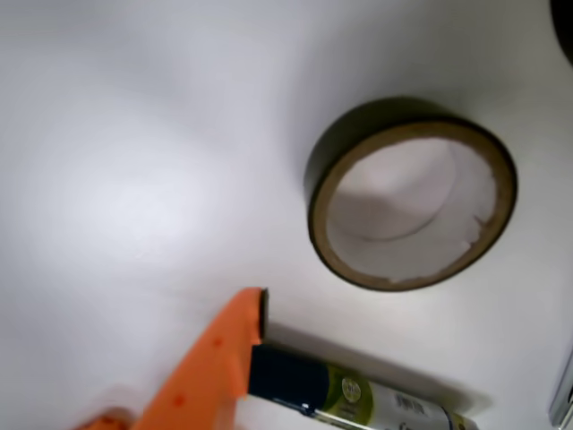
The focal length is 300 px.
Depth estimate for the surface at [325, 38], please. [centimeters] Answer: 6.7 centimeters
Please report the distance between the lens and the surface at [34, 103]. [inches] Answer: 2.8 inches
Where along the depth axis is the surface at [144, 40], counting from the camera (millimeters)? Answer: 66 millimeters
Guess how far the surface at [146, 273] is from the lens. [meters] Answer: 0.100 meters
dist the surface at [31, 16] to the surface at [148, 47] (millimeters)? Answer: 25 millimeters
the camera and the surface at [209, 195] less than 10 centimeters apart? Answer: yes
